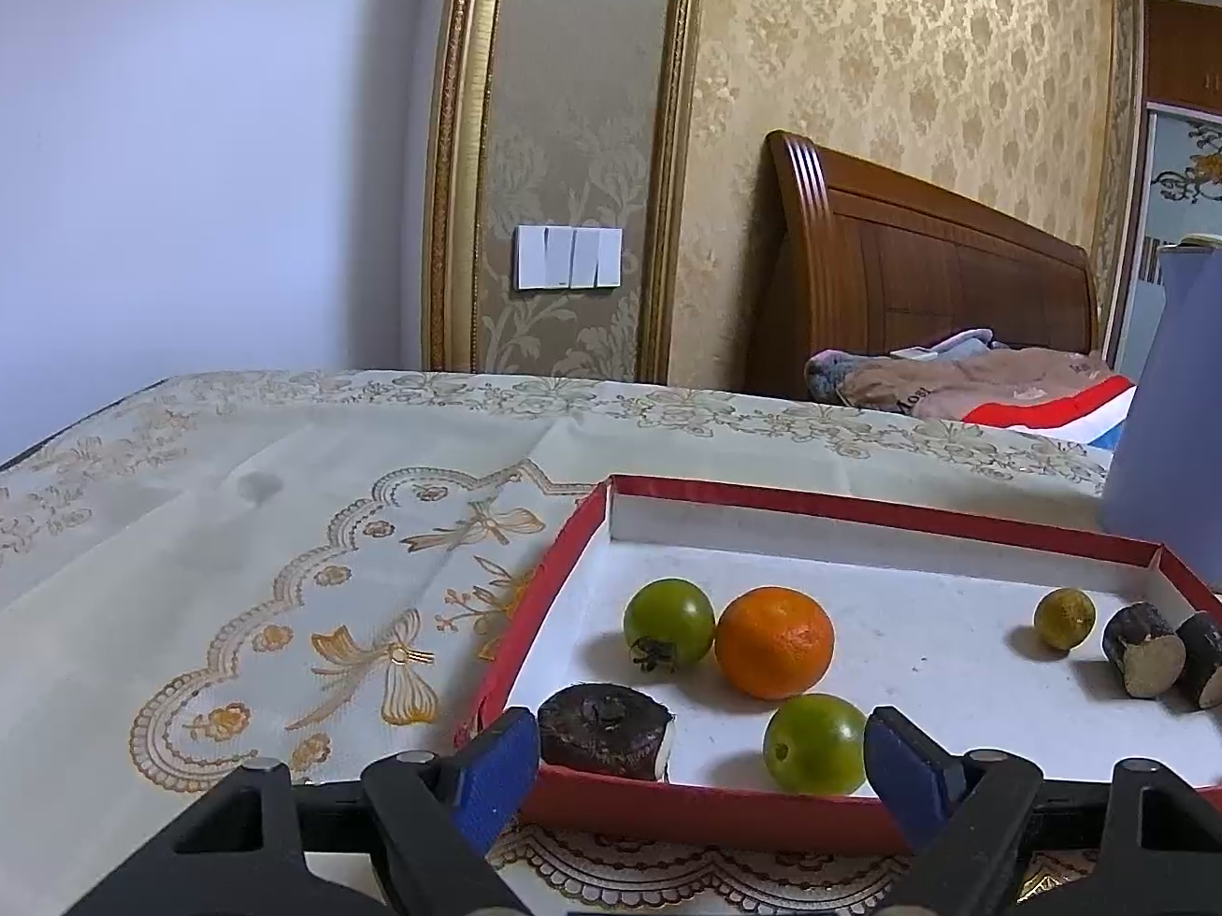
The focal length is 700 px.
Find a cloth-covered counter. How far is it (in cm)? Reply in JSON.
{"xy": [196, 538], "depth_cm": 30.8}
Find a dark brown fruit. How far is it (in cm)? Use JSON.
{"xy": [605, 732], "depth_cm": 19.6}
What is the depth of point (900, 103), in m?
1.320
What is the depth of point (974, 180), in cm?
162.9
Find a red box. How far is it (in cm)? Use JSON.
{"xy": [898, 517], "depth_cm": 34.5}
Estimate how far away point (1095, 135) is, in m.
2.089
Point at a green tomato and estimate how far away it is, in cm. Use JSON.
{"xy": [668, 624], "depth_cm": 24.9}
